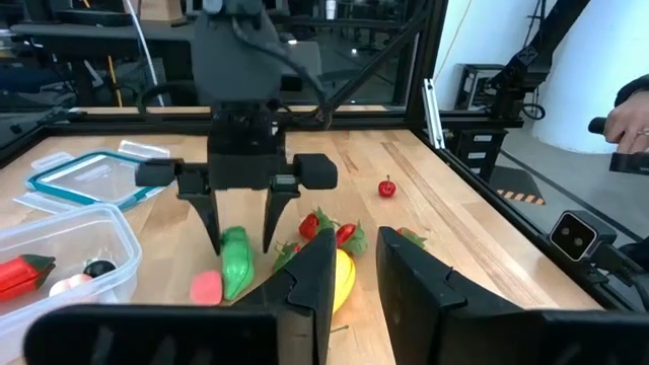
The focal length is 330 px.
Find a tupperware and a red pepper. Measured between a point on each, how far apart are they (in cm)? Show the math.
Tupperware: pixel (82, 234), depth ≈ 32.9 cm
Red pepper: pixel (25, 272), depth ≈ 28.5 cm
Gap in the image plane ≈ 3.1 cm
Depth gap = 32.9 − 28.5 = 4.4 cm
Total distance = √(gap in the image plane² + depth gap²) = √(3.1² + 4.4²) = 5.4 cm
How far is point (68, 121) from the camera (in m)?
0.622
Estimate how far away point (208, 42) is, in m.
0.215
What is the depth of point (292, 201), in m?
0.458
